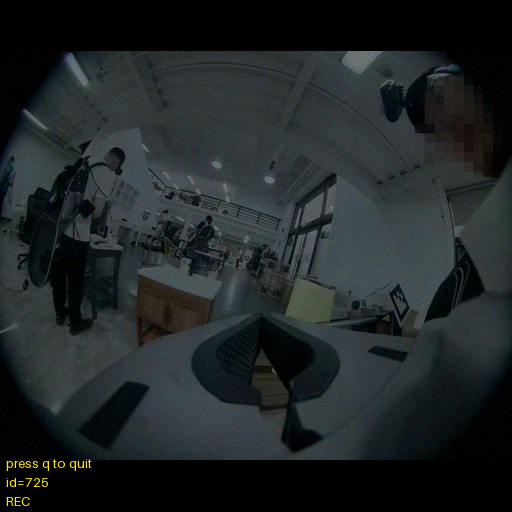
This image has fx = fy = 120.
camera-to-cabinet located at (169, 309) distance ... 71 centimetres
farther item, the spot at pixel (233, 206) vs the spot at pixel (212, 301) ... the spot at pixel (233, 206)
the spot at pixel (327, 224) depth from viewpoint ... 347 centimetres
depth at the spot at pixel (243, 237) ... 643 centimetres
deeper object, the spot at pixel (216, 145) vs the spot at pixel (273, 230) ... the spot at pixel (273, 230)
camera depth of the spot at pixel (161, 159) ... 385 centimetres
